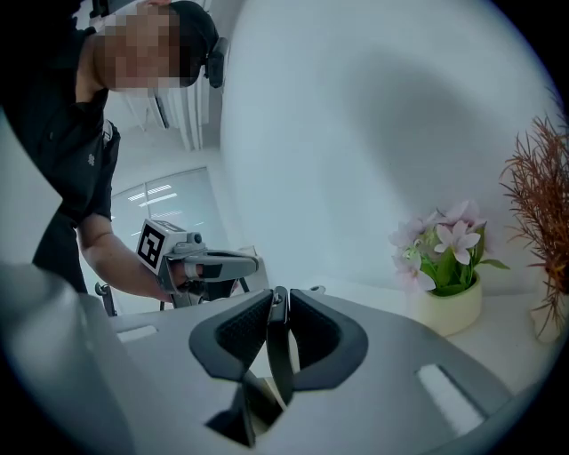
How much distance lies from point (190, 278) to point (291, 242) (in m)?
0.617

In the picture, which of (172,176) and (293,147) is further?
(172,176)

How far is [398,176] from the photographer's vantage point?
0.726 feet

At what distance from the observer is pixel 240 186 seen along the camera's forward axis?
141.1cm

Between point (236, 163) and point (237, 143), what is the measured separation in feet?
0.900

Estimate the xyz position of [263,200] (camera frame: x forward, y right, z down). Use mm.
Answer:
(939, -147, -178)

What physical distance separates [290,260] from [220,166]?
6.548 ft

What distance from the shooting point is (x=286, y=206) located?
677 millimetres

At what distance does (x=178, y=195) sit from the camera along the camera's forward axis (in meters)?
1.746

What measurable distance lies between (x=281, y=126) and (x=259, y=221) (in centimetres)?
82.8

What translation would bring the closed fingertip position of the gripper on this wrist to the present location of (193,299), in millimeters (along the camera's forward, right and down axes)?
(64, -135, 62)

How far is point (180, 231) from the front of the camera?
0.183 metres

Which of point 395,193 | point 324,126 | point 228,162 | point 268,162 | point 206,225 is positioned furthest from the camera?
point 206,225

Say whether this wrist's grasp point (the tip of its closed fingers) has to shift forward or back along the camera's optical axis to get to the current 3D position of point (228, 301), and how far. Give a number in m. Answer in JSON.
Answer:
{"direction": "back", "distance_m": 0.027}

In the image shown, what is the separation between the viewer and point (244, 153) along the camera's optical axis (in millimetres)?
1021

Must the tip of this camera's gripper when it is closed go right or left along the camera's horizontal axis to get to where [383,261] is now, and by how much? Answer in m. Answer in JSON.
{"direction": "right", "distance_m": 0.272}

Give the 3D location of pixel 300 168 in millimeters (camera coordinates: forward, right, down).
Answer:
(489, 64, -219)

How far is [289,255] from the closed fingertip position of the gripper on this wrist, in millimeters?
749

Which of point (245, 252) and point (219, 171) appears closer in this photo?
point (245, 252)

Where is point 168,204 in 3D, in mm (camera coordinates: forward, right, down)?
(1678, -1783, -317)

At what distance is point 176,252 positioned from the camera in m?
0.160

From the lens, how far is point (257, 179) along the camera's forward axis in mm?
937

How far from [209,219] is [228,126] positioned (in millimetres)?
1328

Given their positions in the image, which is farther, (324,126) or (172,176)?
(172,176)

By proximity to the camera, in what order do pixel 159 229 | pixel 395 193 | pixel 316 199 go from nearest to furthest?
pixel 159 229, pixel 395 193, pixel 316 199

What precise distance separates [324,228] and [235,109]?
4.144 feet

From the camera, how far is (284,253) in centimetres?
89.1
